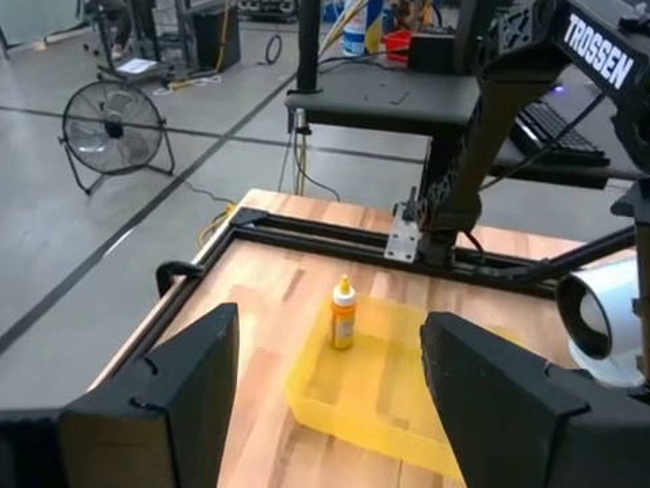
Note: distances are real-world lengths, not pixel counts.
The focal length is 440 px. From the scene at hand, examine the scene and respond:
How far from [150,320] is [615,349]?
59.6 cm

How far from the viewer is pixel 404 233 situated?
81.0 centimetres

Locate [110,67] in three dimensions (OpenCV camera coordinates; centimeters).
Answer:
(-207.1, -170.5, 408.4)

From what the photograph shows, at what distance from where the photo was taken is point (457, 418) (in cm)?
9.0

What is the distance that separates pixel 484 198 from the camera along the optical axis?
2.610 meters

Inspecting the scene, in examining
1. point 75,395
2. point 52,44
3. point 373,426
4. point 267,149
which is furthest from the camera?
point 52,44

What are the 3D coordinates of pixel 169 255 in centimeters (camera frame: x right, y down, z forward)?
(-77.2, 5.7, 213.1)

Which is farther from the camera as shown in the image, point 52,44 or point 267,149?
point 52,44

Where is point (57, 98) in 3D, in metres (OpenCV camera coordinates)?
(-2.436, -1.327, 3.816)

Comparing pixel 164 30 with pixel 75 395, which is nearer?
pixel 75 395

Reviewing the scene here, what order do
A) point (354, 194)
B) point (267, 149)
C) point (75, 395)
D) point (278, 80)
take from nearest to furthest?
point (75, 395) < point (354, 194) < point (267, 149) < point (278, 80)

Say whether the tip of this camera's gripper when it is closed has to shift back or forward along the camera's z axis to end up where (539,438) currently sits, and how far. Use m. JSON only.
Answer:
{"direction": "back", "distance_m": 0.043}

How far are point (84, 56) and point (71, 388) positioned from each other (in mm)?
4757

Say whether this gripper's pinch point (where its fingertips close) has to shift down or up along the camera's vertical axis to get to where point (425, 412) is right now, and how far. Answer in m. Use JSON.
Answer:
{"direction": "down", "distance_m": 0.187}

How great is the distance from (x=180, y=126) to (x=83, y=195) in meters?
1.111

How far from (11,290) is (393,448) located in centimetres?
206.9

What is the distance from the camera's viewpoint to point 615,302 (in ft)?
1.674

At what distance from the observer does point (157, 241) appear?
2.211 metres

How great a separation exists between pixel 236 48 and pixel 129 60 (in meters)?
1.120

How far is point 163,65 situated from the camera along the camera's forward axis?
4.206 m

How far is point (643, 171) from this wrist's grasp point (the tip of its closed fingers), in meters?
0.250

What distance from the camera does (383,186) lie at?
105.21 inches

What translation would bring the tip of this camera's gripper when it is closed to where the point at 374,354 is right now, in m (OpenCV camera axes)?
(0.065, 0.133, 0.503)

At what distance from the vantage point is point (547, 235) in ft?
7.693

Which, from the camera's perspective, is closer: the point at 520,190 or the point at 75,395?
the point at 75,395

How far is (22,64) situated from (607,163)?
18.908 feet

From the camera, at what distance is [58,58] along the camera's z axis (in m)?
4.876
